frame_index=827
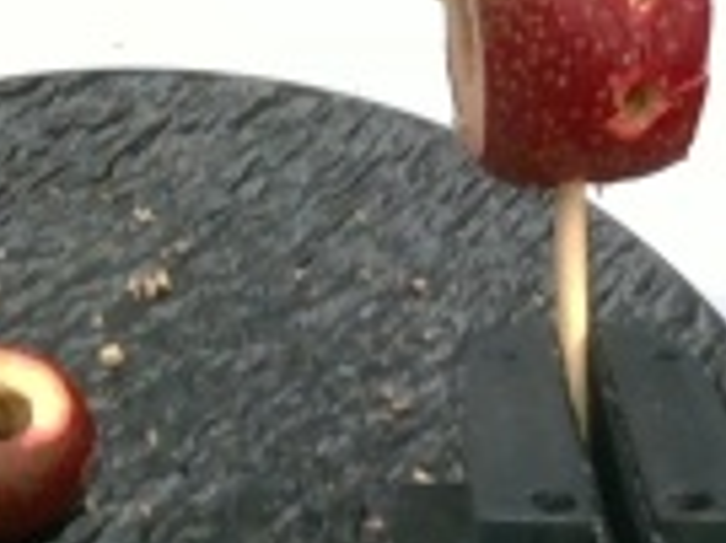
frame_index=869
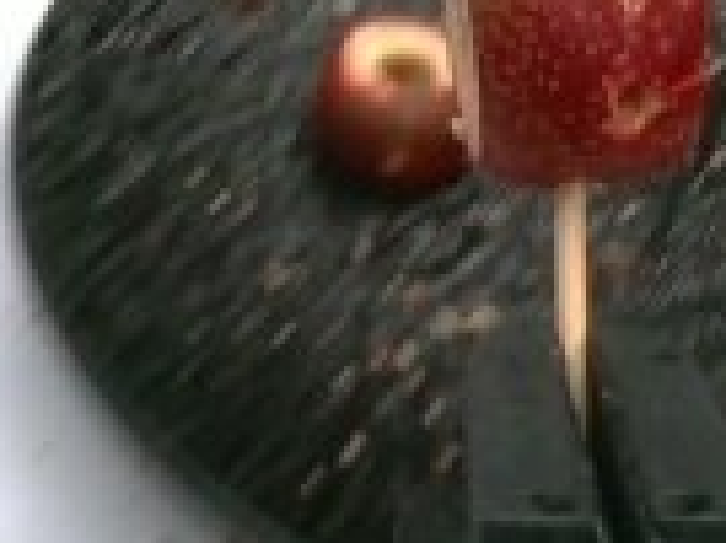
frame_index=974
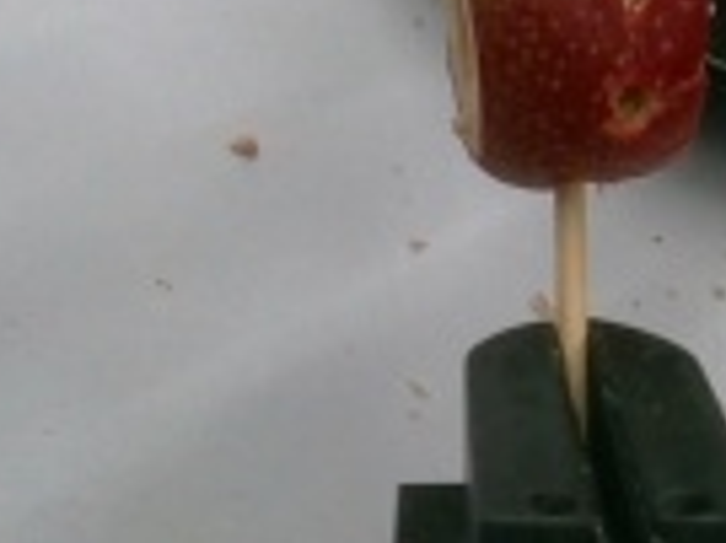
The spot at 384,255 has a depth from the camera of 17.7cm.
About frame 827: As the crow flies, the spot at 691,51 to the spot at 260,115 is 17.4cm.
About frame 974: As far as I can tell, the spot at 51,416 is 15.6cm from the camera.
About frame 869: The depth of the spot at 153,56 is 21.8cm.
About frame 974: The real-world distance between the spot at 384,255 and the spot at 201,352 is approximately 3.2cm.
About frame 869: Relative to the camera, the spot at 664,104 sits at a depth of 8.3cm.
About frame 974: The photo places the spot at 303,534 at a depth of 14.7cm.
